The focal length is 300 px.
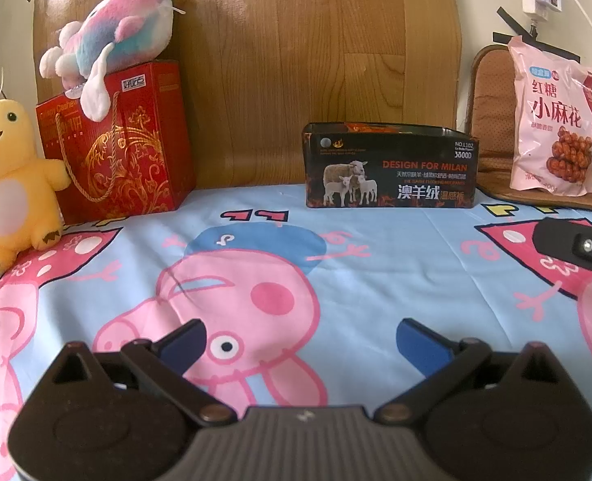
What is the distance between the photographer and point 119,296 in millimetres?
204

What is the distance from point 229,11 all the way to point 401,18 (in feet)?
0.77

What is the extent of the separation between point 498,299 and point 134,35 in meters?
0.43

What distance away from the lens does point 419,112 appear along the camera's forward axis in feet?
1.29

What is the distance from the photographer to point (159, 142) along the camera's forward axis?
32.2 cm

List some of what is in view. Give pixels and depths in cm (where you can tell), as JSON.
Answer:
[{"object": "bed sheet", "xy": [380, 257], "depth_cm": 22.8}, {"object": "black box", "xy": [390, 166], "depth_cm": 29.7}, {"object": "yellow plush toy", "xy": [5, 187]}, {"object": "pink-and-blue plush fish", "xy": [118, 49], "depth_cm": 24.6}, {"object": "red gift bag", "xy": [122, 142], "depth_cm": 31.5}]

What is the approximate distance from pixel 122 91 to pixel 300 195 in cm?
25.6

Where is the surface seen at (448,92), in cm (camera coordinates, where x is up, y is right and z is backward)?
(22.2, 22.4, -37.0)

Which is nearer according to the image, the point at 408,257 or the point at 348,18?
the point at 408,257

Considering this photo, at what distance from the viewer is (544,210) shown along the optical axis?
285 mm

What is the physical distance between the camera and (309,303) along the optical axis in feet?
0.62

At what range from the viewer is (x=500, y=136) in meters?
0.38

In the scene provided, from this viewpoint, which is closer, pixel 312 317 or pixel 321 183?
pixel 312 317

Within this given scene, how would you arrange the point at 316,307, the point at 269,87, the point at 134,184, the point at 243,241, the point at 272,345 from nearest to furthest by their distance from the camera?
the point at 272,345 → the point at 316,307 → the point at 243,241 → the point at 134,184 → the point at 269,87

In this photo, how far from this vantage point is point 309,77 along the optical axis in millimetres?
375

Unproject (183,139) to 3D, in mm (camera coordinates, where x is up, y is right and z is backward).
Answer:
(142, -158, -387)

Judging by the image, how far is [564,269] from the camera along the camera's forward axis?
0.600ft

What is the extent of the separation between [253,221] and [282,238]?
0.05 metres
